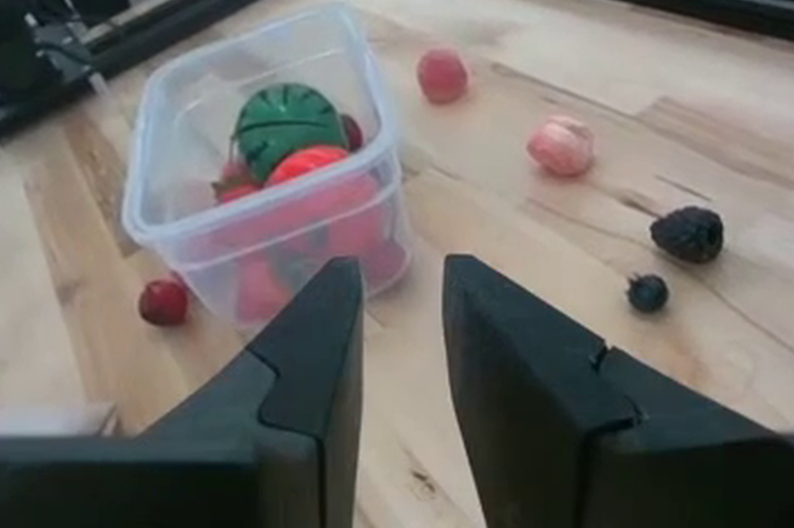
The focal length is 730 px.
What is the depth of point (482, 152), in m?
0.401
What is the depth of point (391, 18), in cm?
58.5
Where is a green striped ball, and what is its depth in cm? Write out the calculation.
Pixel: (284, 119)
Edges: (233, 147), (334, 106)
Size in the image = √((334 - 233)² + (147 - 106)²) = 109 px
Actual size ≈ 5.9 cm
Distance = focal length · actual size / size in the image = 730 · 5.9 / 109 = 39.5 cm
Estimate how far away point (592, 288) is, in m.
0.302
